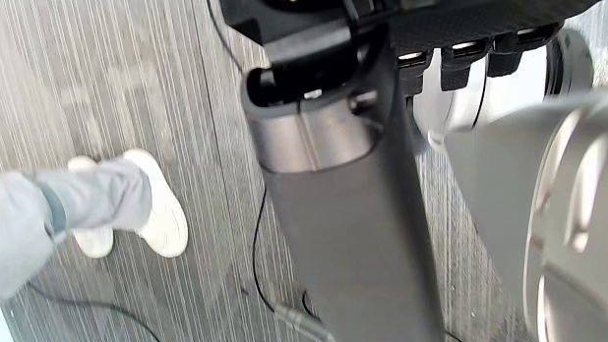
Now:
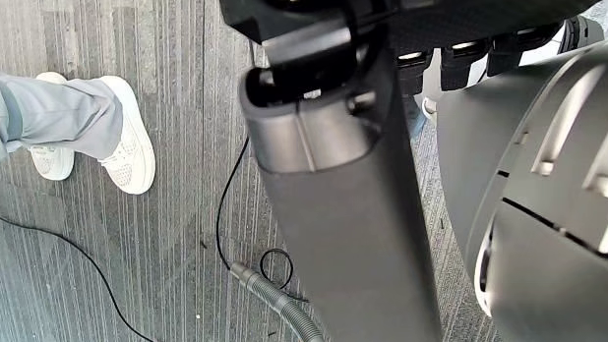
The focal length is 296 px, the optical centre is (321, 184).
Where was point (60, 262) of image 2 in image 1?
[116, 332]
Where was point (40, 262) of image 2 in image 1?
[98, 335]
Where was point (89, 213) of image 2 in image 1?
[134, 281]
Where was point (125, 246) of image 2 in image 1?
[172, 306]
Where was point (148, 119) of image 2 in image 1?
[173, 183]
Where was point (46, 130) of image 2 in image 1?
[86, 215]
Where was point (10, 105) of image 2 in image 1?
[51, 201]
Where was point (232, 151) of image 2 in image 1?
[254, 198]
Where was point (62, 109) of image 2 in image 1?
[97, 193]
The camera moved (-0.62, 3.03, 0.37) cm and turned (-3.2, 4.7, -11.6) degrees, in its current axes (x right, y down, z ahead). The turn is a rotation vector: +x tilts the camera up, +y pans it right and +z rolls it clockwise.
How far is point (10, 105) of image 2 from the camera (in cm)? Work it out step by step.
Match in image 1: (51, 201)
Lens distortion: too large to triangulate
Depth by eye ≈ 44.1 cm
